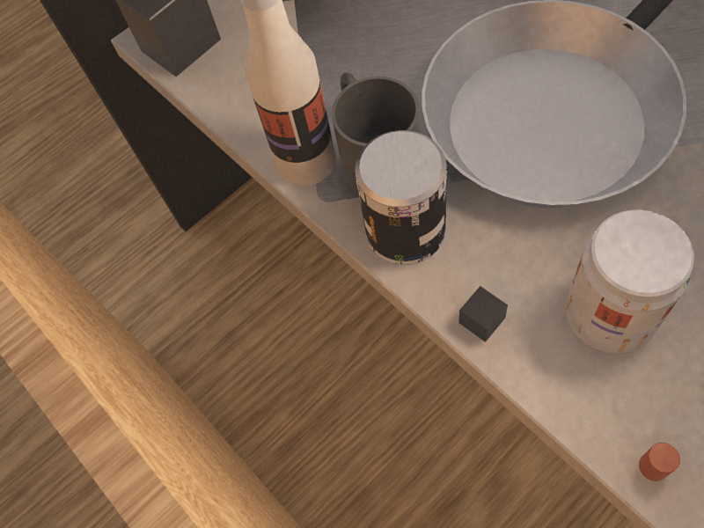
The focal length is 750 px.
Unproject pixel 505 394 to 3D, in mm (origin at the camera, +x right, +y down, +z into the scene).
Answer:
(127, 108, 624)

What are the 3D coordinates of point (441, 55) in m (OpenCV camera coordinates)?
(0.088, -0.205, 0.738)

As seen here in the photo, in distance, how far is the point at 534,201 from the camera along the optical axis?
65.1 cm

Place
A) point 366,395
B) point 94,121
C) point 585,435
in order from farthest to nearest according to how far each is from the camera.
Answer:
point 94,121 > point 366,395 > point 585,435

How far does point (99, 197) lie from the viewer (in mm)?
1545

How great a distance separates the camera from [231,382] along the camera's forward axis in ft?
4.374

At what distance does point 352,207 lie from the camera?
0.720 meters

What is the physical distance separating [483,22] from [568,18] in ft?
0.283

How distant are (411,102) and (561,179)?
0.526ft

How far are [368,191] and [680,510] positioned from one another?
341 millimetres

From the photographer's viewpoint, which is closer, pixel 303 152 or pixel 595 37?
pixel 303 152

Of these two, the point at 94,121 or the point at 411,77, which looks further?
the point at 94,121

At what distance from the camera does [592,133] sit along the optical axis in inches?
28.52

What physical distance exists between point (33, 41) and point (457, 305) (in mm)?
1499

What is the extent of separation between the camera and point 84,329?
0.548 metres

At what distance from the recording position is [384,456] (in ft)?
4.089

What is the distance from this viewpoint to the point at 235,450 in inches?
50.28

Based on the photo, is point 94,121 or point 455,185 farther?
point 94,121

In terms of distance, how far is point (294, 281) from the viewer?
1.411 metres

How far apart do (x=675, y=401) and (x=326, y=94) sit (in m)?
0.445

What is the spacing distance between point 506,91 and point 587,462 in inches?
14.58

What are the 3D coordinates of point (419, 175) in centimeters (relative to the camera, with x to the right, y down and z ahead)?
(5.4, -7.0, 59.8)

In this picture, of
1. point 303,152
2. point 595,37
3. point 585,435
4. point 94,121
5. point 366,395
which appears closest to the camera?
point 585,435
